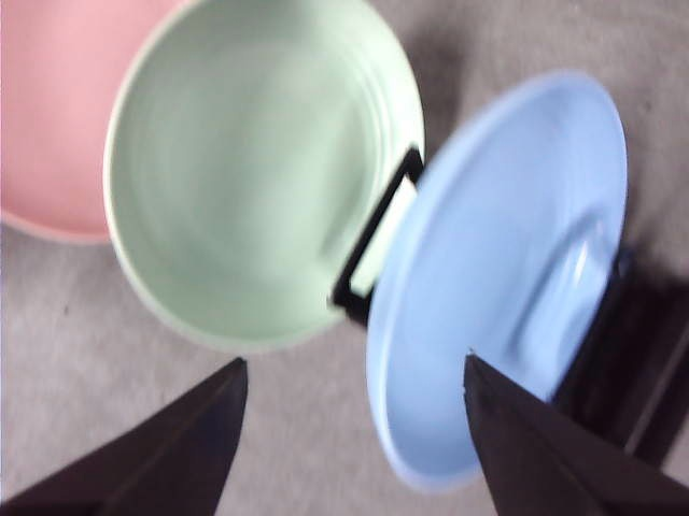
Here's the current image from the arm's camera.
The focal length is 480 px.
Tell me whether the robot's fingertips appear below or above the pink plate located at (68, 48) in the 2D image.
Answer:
Below
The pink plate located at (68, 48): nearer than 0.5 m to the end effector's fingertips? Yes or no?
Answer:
Yes
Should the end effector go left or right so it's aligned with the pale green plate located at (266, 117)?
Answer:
Left
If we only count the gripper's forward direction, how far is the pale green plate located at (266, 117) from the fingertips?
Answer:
18.5 cm
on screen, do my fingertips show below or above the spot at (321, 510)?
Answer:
Above
